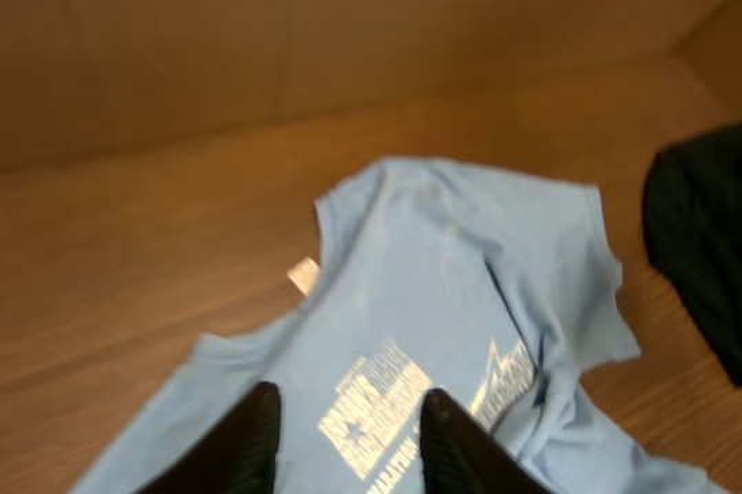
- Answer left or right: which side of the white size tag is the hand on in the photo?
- Right
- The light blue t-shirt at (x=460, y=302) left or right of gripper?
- Right
